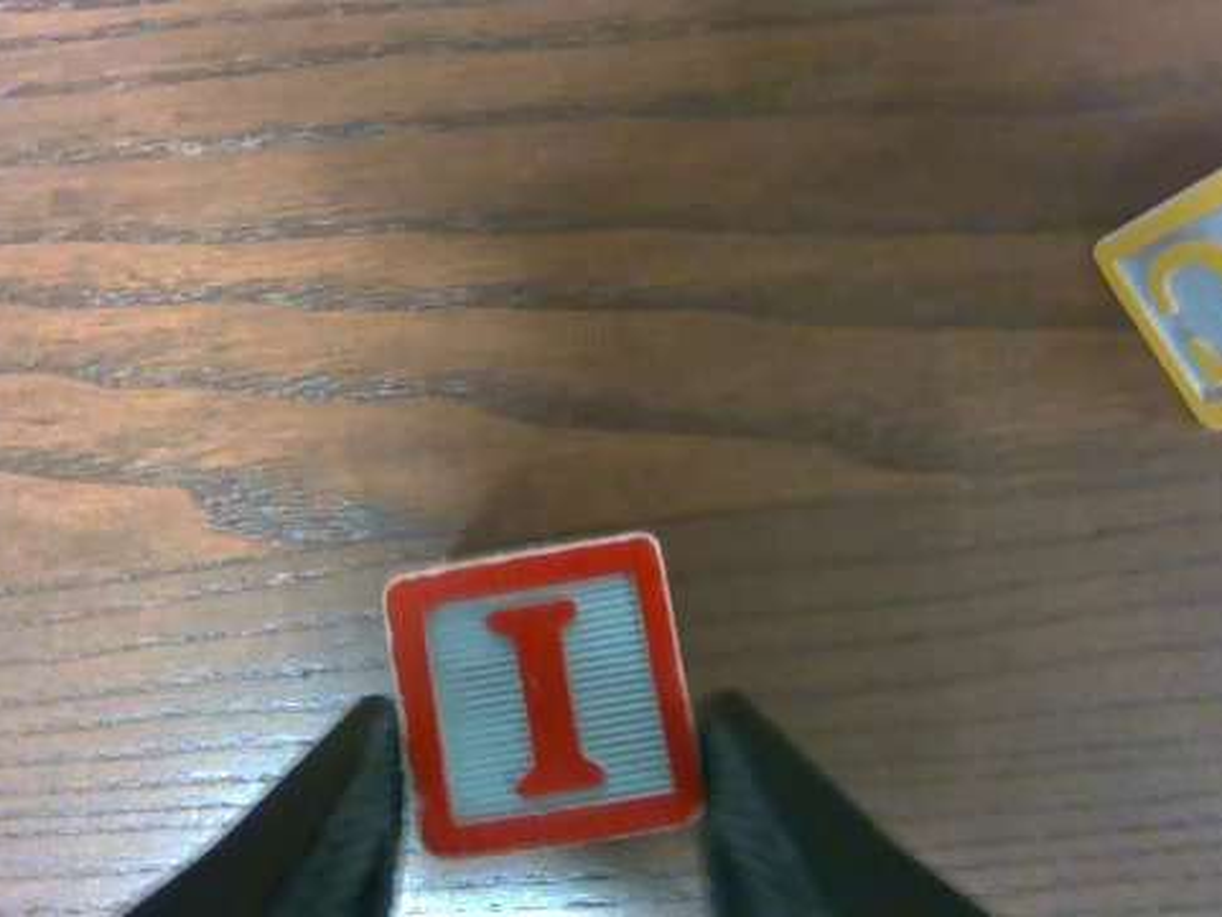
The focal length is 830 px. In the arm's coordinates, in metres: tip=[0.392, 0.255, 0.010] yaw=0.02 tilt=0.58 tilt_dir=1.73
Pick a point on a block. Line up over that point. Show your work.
Block: pixel (533, 635)
Going straight down, the gripper lands at: (537, 758)
Offset right in the image ~ 0.000 m
Offset up in the image ~ 0.015 m
Image right, in the arm's axes = (cos(yaw), sin(yaw)) = (cos(0.02), sin(0.02)) = (1.000, 0.020)
Image up, in the arm's axes = (-sin(yaw), cos(yaw)) = (-0.020, 1.000)
Move = offset right * image right + offset up * image up = 0.000 * (1.000, 0.020) + 0.015 * (-0.020, 1.000) = (0.000, 0.015) m
Target = tip + move = (0.392, 0.255) + (0.000, 0.015) = (0.392, 0.270) m
Length of the move = sqrt(0.000**2 + 0.015**2) = 0.015 m
Lined up to begin with (within 0.02 m)? 0.015 < 0.02, so yes
